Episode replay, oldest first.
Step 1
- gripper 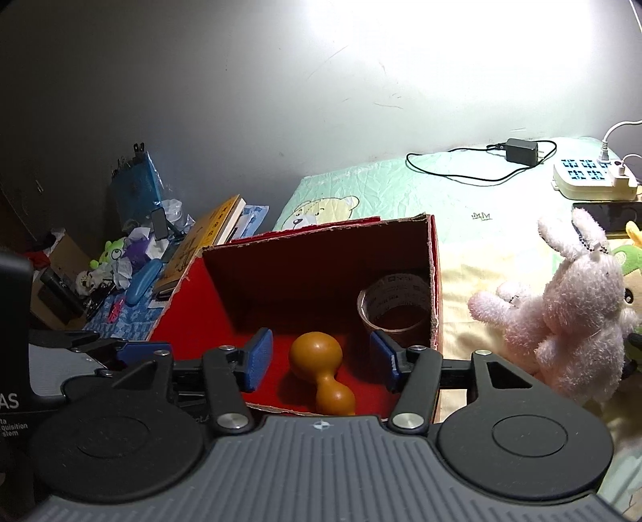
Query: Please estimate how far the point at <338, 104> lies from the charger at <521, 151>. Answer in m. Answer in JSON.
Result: {"estimate_m": 0.393}
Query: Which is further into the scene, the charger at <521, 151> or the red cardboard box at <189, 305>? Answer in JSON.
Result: {"estimate": "charger"}
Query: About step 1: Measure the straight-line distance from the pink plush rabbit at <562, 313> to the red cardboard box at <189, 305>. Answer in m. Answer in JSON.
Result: {"estimate_m": 0.386}
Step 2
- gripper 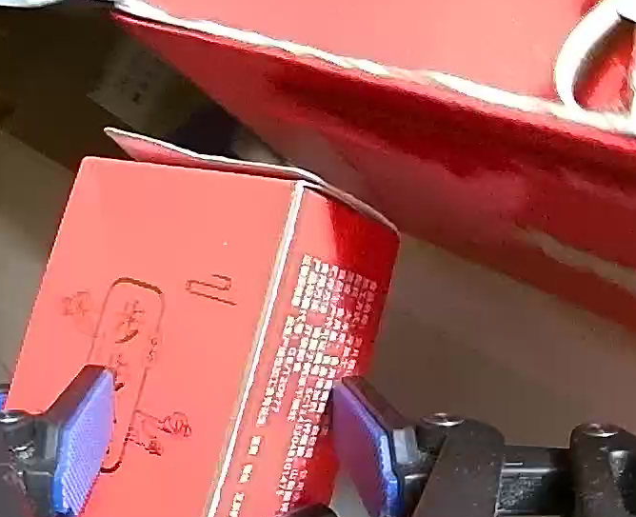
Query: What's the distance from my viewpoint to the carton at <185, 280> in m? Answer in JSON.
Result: {"estimate_m": 0.156}
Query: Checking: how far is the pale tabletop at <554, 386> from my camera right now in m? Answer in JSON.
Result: {"estimate_m": 0.214}
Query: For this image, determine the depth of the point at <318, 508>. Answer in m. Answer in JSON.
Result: {"estimate_m": 0.167}
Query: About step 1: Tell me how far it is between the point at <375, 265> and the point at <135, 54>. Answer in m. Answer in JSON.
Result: {"estimate_m": 0.823}
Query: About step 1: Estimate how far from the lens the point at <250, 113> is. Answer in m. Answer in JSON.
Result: {"estimate_m": 0.635}
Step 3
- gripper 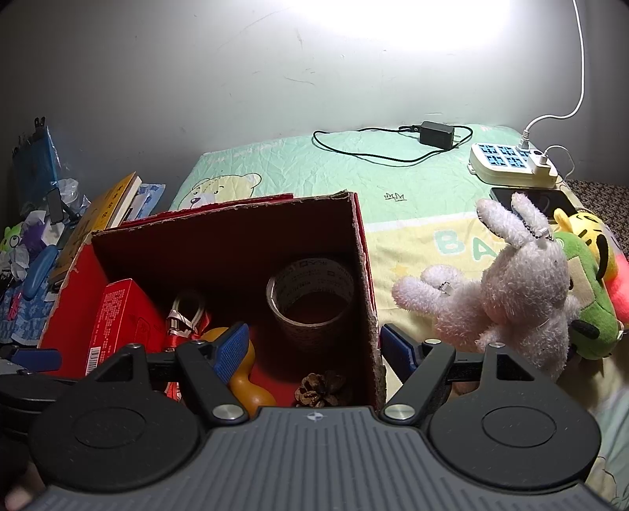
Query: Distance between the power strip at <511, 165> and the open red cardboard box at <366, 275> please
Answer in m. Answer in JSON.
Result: {"estimate_m": 0.410}
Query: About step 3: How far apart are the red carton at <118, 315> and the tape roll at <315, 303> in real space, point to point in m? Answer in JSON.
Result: {"estimate_m": 0.209}
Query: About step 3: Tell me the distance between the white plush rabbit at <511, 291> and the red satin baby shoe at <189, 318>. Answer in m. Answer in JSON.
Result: {"estimate_m": 0.302}
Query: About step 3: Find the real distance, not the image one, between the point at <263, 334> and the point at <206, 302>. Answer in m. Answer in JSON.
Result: {"estimate_m": 0.089}
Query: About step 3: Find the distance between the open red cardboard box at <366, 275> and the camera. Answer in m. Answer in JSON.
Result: {"estimate_m": 0.177}
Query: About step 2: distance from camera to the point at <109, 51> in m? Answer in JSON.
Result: {"estimate_m": 1.192}
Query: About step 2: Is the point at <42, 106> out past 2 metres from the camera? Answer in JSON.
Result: {"estimate": false}
